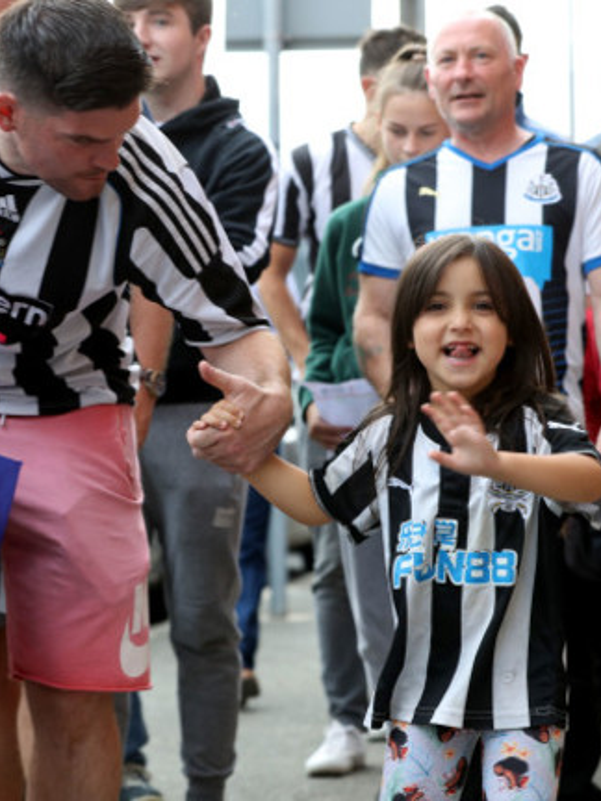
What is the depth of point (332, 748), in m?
6.62
